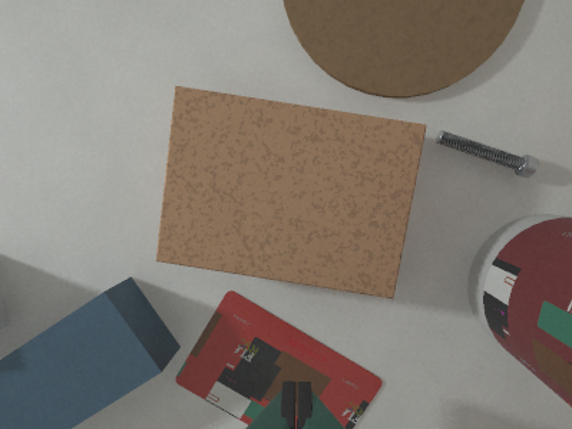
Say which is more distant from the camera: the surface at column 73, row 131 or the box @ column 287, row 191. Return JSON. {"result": "surface at column 73, row 131"}
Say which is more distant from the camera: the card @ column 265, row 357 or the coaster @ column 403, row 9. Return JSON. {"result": "card"}
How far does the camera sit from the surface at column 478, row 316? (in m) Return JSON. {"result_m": 0.156}
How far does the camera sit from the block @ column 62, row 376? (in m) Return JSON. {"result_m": 0.153}
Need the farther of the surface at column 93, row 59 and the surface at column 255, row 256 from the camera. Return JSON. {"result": "surface at column 93, row 59"}
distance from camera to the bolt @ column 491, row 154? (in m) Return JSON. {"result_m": 0.148}
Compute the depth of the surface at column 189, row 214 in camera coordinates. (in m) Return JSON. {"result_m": 0.139}
